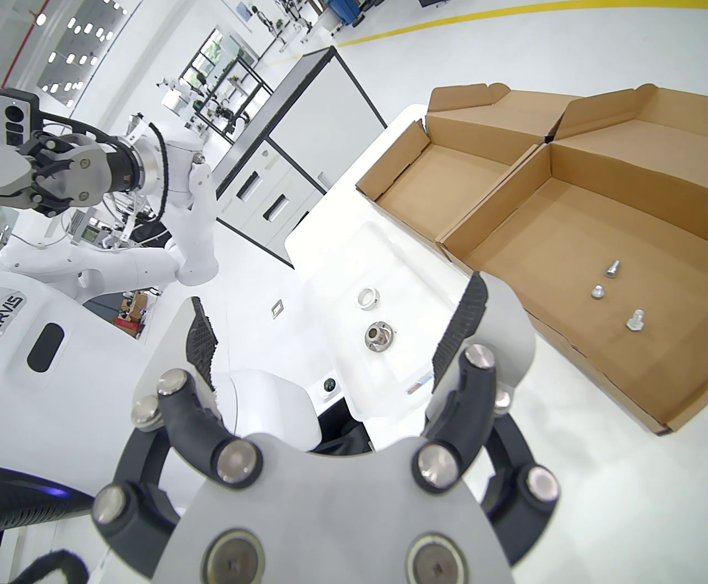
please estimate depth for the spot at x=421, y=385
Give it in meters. Estimated at 0.398 m.
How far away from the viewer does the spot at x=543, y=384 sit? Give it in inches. The depth is 11.9 in.
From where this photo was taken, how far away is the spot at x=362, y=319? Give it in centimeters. I'd estimate 53.5 cm.
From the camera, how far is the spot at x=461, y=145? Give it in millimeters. Looks like 547 mm.
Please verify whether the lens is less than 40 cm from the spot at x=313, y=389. no
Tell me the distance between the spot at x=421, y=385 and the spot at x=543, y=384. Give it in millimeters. I'd say 159 mm.
